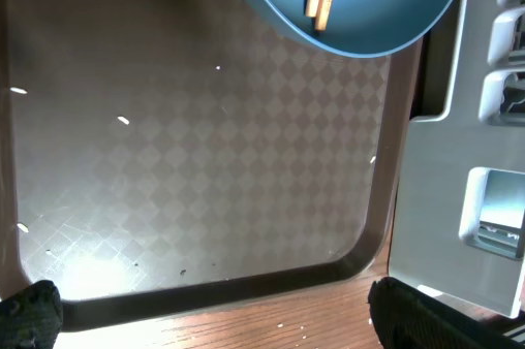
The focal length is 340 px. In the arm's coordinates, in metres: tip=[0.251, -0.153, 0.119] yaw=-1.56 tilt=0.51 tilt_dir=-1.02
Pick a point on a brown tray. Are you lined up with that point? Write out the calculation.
Brown tray: pixel (111, 55)
Going straight down, the gripper lands at: (124, 195)
Offset right in the picture ≈ -0.004 m
Offset up in the picture ≈ 0.082 m
Picture right, in the arm's axes = (cos(yaw), sin(yaw)) = (cos(-1.56), sin(-1.56)) = (0.011, -1.000)
Picture up, in the arm's axes = (-sin(yaw), cos(yaw)) = (1.000, 0.011)
Move = offset right × picture right + offset up × picture up = -0.004 × (0.011, -1.000) + 0.082 × (1.000, 0.011) = (0.082, 0.005) m
Goal = tip + move = (0.251, -0.153) + (0.082, 0.005) = (0.333, -0.148) m
Distance to move = √(0.082² + 0.005²) = 0.082 m
Lined up (within 0.02 m)? 0.082 ≥ 0.02, so no
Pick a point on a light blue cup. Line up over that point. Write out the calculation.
Light blue cup: pixel (379, 21)
Going straight down, the gripper lands at: (124, 195)
Offset right in the picture ≈ 0.173 m
Offset up in the picture ≈ 0.114 m
Picture right, in the arm's axes = (cos(yaw), sin(yaw)) = (cos(-1.56), sin(-1.56)) = (0.011, -1.000)
Picture up, in the arm's axes = (-sin(yaw), cos(yaw)) = (1.000, 0.011)
Move = offset right × picture right + offset up × picture up = 0.173 × (0.011, -1.000) + 0.114 × (1.000, 0.011) = (0.116, -0.172) m
Goal = tip + move = (0.251, -0.153) + (0.116, -0.172) = (0.367, -0.325) m
Distance to move = √(0.116² + (-0.172)²) = 0.207 m
Lined up to begin with (within 0.02 m)? 0.207 ≥ 0.02, so no
